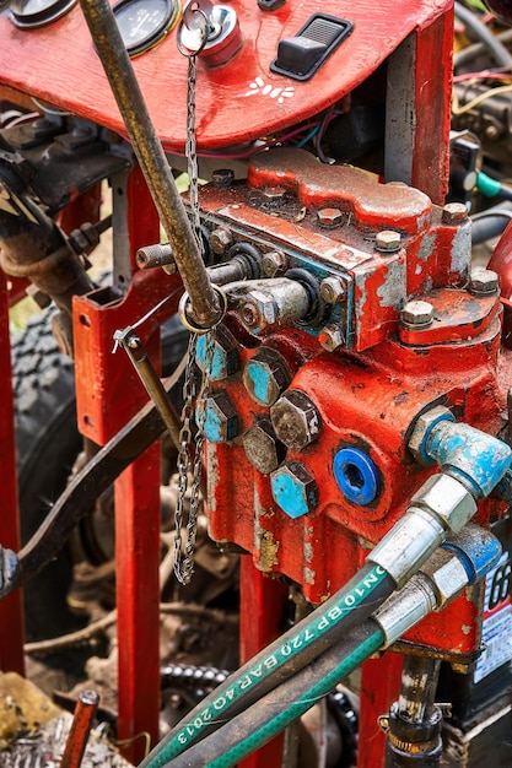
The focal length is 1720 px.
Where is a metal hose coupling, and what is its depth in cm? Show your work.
Location: (440, 580)
Edges: (382, 629), (492, 535)
Span in pixels = √((492 − 382)² + (629 − 535)²) = 145 px
Real span ≈ 6.6 cm
Distance from the camera = focal length × real span ÷ span in pixels = 1720 × 6.6 ÷ 145 = 78.3 cm
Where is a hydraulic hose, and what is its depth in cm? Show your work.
Location: (333, 615)
Edges: (141, 766), (499, 445)
Span in pixels = √((499 − 141)² + (766 − 445)²) = 481 px
Real span ≈ 21.0 cm
Distance from the camera = focal length × real span ÷ span in pixels = 1720 × 21.0 ÷ 481 = 75.1 cm
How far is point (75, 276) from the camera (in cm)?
110.9
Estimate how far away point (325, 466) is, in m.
0.819
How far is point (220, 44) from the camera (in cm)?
89.6
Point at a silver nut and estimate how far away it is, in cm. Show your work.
Location: (446, 501)
Edges: (422, 485), (470, 517)
Span in pixels = √((470 − 422)² + (517 − 485)²) = 58 px
Real span ≈ 2.5 cm
Distance from the camera = focal length × real span ÷ span in pixels = 1720 × 2.5 ÷ 58 = 74.1 cm
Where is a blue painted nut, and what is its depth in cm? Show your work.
Location: (294, 490)
Edges: (284, 464), (305, 513)
Span in pixels = √((305 − 284)² + (513 − 464)²) = 53 px
Real span ≈ 2.6 cm
Distance from the camera = focal length × real span ÷ span in pixels = 1720 × 2.6 ÷ 53 = 84.4 cm
